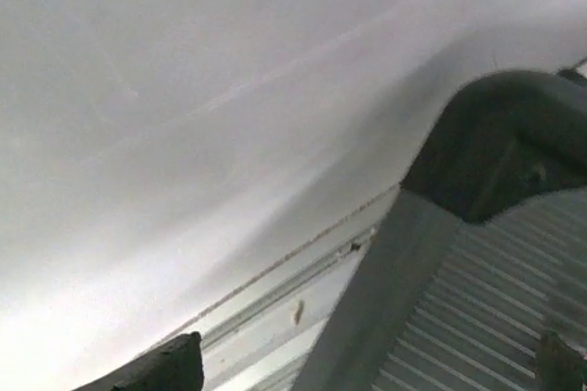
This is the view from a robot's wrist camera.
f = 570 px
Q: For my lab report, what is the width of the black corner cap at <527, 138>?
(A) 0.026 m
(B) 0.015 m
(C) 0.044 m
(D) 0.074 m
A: C
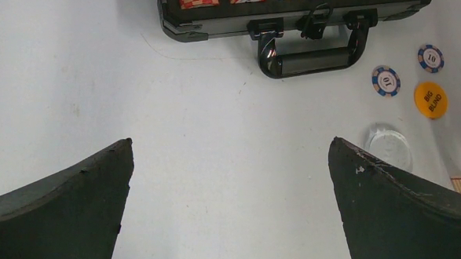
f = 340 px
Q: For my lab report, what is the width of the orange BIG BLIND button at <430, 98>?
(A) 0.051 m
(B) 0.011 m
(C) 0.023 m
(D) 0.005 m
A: A
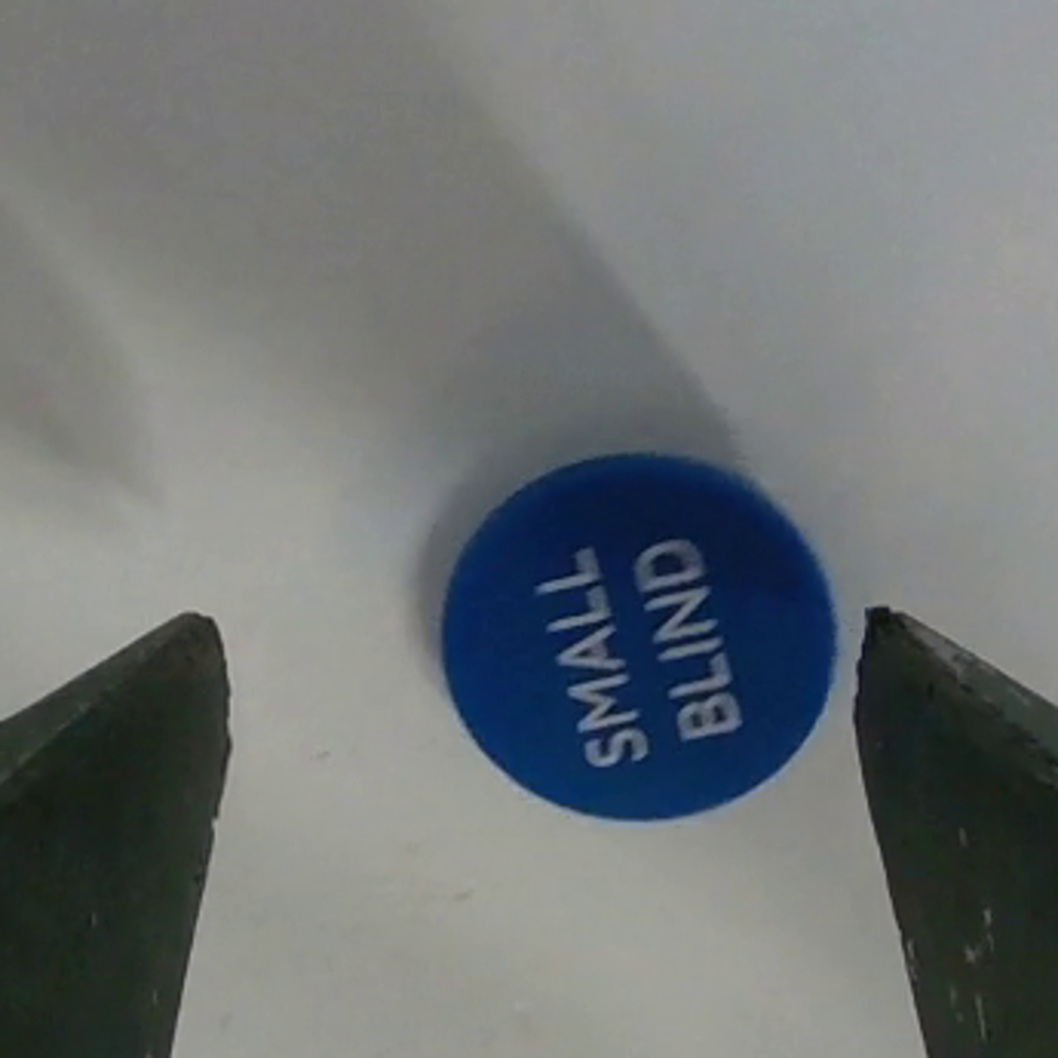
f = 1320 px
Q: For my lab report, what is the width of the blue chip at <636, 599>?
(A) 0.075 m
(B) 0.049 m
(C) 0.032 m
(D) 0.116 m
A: B
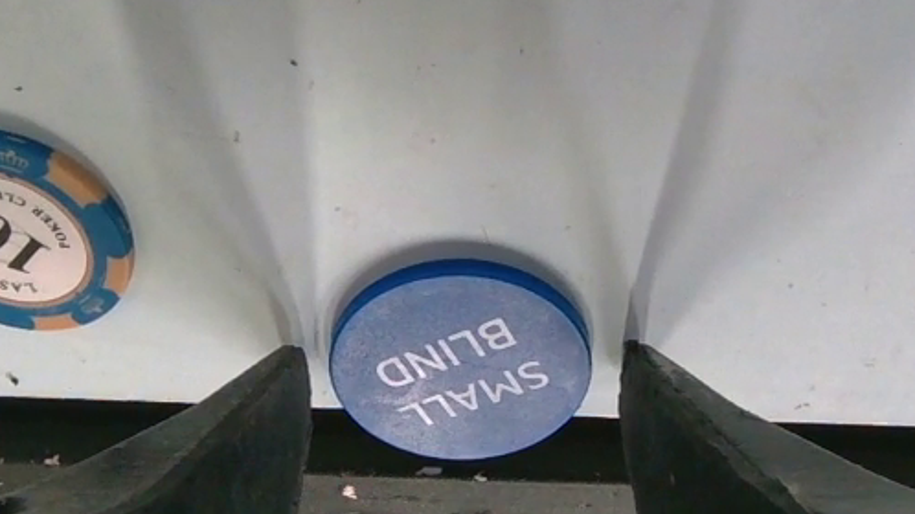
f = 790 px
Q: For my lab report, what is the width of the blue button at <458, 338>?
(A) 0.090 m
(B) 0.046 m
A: B
